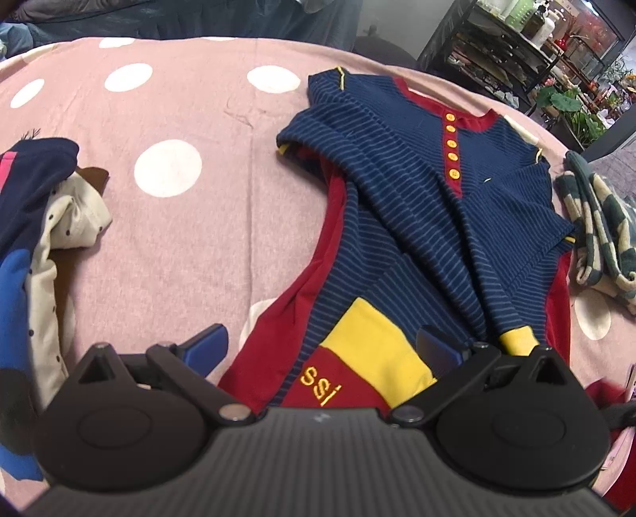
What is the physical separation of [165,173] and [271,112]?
0.469ft

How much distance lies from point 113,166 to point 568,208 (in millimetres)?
590

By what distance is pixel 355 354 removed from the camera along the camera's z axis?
20.0 cm

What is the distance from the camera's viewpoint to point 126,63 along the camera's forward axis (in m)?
0.297

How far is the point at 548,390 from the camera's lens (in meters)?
0.054

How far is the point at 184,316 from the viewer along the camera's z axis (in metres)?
0.204

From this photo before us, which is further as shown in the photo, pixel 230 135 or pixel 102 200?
pixel 230 135

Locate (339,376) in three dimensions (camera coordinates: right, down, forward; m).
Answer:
(0.013, 0.084, 0.190)

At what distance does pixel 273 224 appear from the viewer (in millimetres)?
258

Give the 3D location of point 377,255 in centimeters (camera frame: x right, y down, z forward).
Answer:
(4.6, 0.1, 23.6)

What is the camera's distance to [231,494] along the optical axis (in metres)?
0.036

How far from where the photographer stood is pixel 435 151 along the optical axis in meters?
0.319

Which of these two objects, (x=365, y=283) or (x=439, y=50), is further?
(x=439, y=50)

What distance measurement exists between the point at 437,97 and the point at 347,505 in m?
0.493

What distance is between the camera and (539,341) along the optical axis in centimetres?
23.9

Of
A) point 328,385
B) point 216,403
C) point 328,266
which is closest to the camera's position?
point 216,403

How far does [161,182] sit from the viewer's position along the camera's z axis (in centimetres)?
24.5

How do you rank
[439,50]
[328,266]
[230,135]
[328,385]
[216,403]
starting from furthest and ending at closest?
[439,50]
[230,135]
[328,266]
[328,385]
[216,403]

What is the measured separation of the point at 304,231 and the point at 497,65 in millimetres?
1015

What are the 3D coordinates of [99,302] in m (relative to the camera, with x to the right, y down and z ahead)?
(-0.178, 0.039, 0.187)

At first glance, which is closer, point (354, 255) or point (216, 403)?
point (216, 403)

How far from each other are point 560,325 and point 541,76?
0.977 m

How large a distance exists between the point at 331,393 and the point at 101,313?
18.8 centimetres
